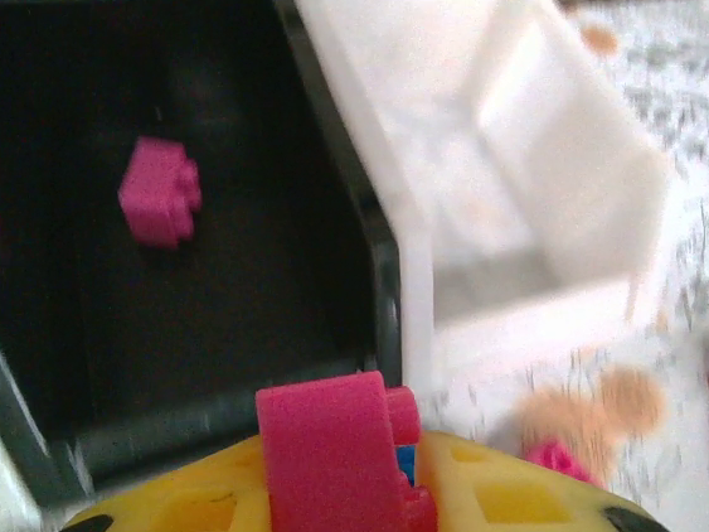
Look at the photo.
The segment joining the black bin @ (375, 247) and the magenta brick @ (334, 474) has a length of 9.3 cm.
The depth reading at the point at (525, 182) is 26.1 cm.
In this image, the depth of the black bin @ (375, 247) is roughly 15.1 cm.
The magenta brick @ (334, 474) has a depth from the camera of 6.5 cm.
